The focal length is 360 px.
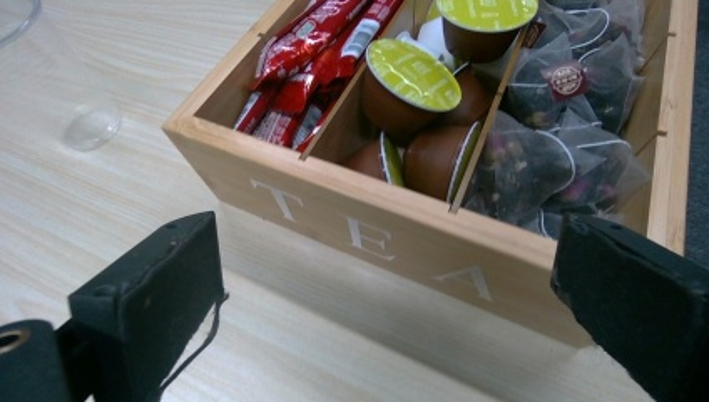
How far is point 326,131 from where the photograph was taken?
176 millimetres

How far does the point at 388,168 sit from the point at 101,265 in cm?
19.5

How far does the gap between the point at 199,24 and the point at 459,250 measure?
34.1 centimetres

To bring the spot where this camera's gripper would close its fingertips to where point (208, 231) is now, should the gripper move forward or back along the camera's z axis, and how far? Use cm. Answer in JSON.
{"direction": "back", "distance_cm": 3.2}

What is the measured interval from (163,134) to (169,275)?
25.4cm

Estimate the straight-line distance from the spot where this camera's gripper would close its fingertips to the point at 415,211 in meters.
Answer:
0.04

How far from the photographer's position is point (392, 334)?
19.5 centimetres

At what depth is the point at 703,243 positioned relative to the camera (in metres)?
0.84

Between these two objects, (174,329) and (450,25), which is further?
(450,25)

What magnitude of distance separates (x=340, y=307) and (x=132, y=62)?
0.985 feet

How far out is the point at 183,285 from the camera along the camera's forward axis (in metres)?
0.07

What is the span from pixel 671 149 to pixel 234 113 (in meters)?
0.21

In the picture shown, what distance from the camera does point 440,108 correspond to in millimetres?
172

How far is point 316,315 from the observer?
204 mm

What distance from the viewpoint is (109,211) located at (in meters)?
0.25

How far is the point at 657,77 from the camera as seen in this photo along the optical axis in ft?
0.58

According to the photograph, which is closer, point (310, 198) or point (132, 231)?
point (310, 198)

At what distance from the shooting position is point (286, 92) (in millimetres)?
211

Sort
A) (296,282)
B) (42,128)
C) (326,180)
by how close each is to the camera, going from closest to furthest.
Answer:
(326,180) → (296,282) → (42,128)

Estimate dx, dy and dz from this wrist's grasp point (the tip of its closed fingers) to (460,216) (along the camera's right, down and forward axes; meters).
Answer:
(0.033, 0.000, 0.032)

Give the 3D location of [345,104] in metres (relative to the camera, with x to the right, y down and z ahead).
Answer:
(-0.004, -0.049, 0.185)

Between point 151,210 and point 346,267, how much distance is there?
0.470 ft

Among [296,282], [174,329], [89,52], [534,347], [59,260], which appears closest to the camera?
[174,329]

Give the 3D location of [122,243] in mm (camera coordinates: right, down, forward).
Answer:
(-152, 28, 238)

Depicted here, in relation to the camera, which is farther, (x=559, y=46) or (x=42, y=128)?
(x=42, y=128)

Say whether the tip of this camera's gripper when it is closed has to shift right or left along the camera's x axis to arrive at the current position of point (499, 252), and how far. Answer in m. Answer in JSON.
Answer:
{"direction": "right", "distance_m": 0.046}

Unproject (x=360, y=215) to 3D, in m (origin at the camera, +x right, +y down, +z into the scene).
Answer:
(0.003, 0.007, 0.166)
